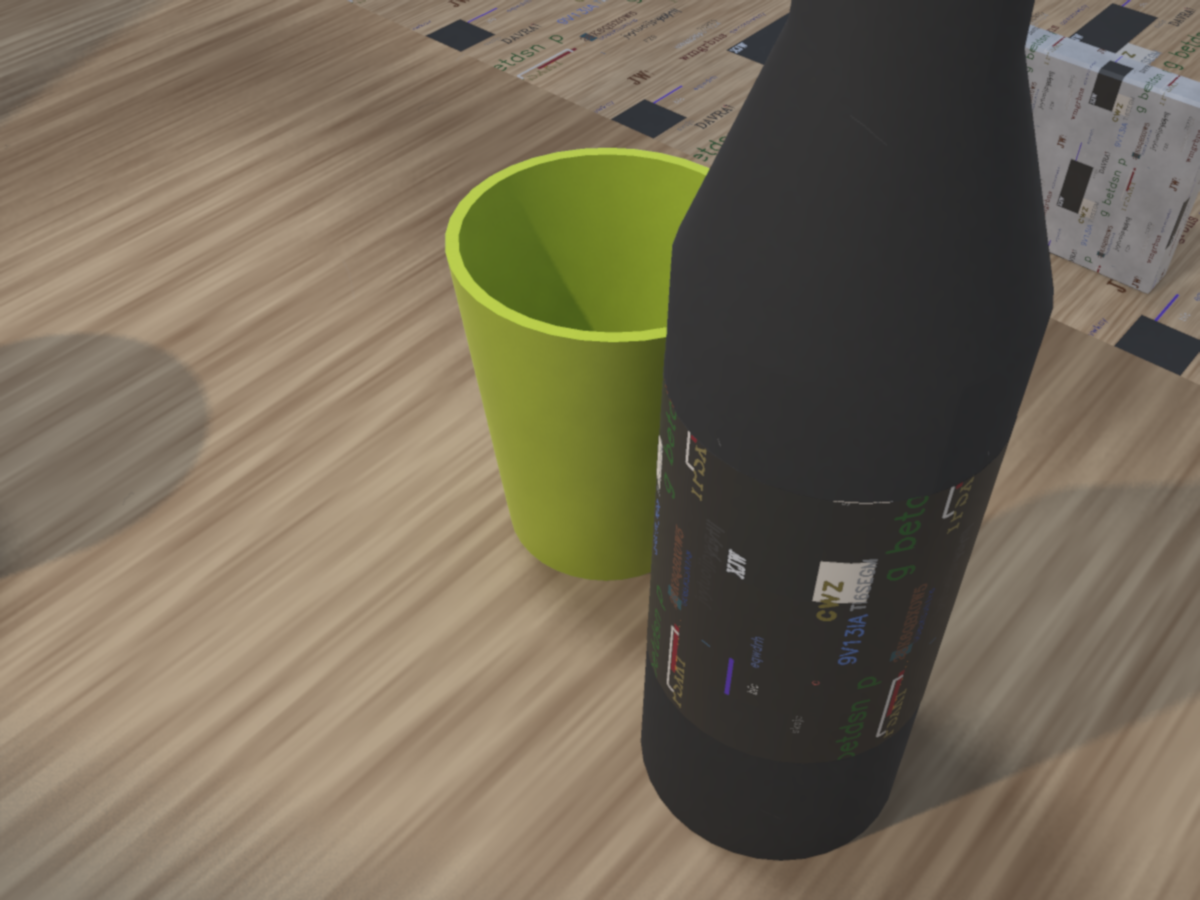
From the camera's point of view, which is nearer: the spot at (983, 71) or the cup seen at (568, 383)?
The spot at (983, 71).
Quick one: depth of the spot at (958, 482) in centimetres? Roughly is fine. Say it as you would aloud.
Twenty centimetres.
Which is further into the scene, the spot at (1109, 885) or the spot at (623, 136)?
The spot at (623, 136).
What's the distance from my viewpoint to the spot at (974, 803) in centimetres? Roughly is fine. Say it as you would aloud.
Twenty-nine centimetres.
